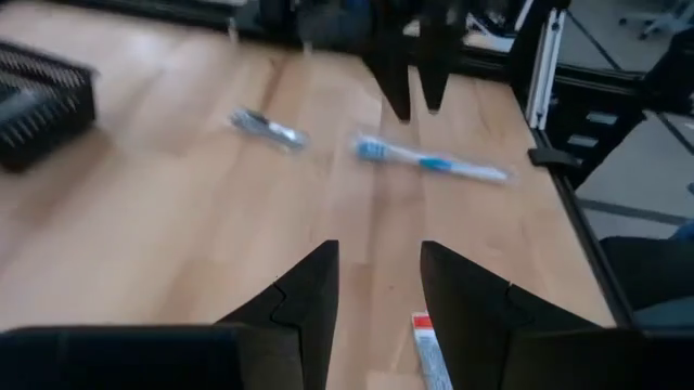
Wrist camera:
Euclidean distance to the black basket seen at <39, 133> from fingertips = 330 millimetres
